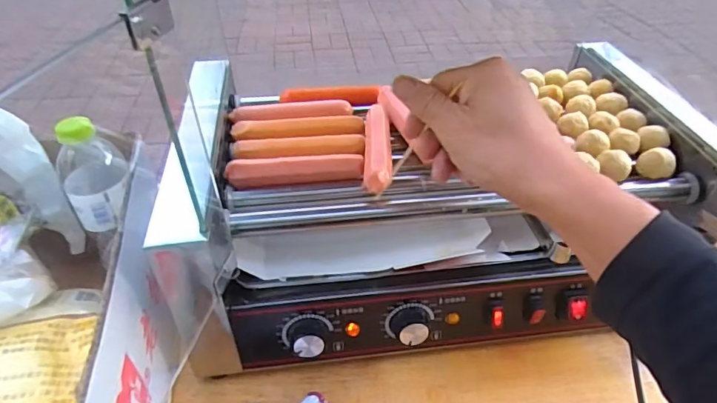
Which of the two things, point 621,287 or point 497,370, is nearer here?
point 621,287

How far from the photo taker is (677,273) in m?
0.25

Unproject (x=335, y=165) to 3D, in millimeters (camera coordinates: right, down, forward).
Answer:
(-23, -36, 478)

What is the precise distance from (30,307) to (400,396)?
370 mm

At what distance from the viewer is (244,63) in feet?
7.78

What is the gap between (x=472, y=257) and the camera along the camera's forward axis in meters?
0.47

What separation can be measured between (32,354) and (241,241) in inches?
7.89

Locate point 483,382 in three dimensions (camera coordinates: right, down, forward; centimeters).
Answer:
(13.6, 19.8, 51.5)

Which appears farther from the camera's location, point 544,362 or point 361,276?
point 544,362

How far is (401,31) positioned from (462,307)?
8.028 ft

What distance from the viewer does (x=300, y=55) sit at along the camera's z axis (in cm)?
247.4

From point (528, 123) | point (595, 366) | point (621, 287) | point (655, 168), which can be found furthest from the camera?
point (595, 366)

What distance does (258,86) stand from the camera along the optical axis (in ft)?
7.27

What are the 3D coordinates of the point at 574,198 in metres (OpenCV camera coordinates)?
(0.128, -0.002, 0.280)

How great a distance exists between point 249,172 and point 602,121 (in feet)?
1.27

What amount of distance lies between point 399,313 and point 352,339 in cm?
5.7

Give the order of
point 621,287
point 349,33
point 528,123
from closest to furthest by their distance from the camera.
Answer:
point 621,287 → point 528,123 → point 349,33

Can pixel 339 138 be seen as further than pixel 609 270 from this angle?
Yes

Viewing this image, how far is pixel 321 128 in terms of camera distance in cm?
52.1

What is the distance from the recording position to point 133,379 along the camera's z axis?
0.37 metres

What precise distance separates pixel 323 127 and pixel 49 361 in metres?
0.33

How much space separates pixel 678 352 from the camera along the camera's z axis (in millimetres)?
253

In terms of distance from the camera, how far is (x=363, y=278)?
0.48 meters
